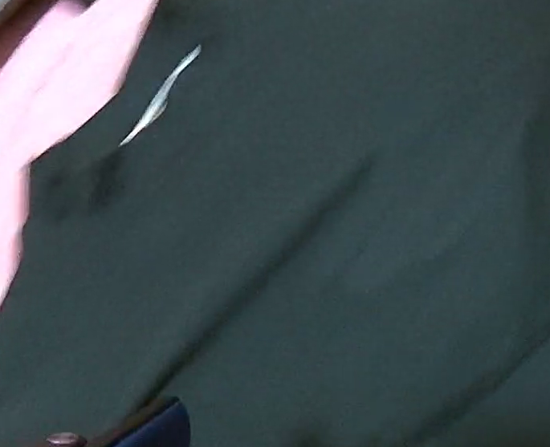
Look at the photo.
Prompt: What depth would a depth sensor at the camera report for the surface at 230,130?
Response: It's 336 mm away.

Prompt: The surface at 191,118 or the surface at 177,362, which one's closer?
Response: The closer one is the surface at 177,362.

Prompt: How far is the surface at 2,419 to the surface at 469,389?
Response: My estimate is 259 mm.

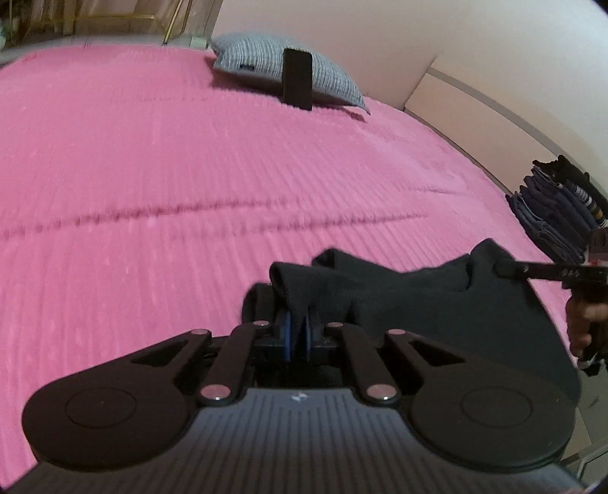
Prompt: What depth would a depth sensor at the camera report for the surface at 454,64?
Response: It's 1207 mm away.

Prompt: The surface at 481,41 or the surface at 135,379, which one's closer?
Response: The closer one is the surface at 135,379.

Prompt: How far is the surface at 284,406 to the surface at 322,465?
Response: My estimate is 19 mm.

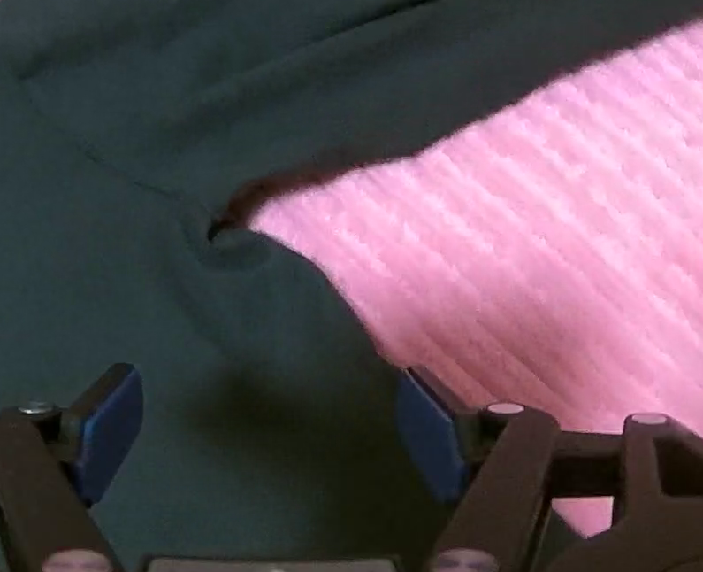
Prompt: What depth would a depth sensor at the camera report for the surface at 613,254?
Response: It's 256 mm away.

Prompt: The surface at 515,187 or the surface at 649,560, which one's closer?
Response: The closer one is the surface at 649,560.

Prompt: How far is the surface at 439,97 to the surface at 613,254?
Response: My estimate is 96 mm.

